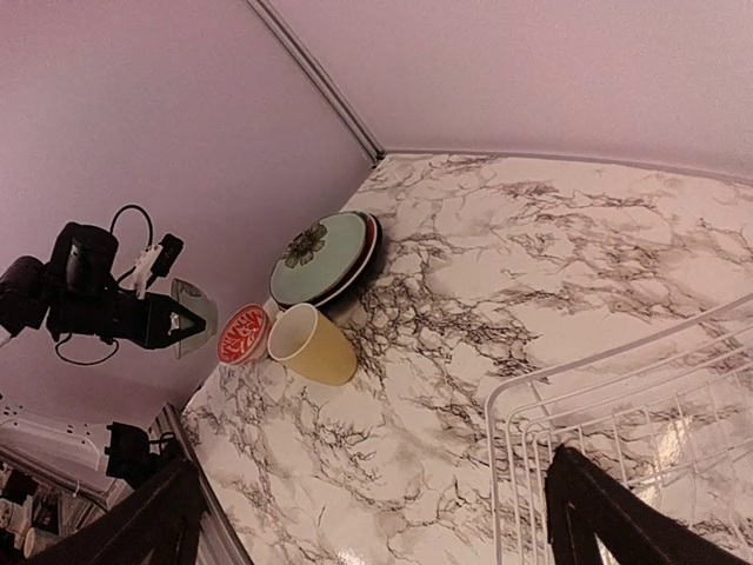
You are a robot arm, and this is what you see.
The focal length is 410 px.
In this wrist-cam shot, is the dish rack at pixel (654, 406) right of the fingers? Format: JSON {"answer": true}
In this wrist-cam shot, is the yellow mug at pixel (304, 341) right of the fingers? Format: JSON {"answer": false}
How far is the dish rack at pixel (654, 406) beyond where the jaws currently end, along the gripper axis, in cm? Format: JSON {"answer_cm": 14.6}
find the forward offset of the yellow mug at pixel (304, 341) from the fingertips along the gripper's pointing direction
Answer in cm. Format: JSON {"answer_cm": 35.8}
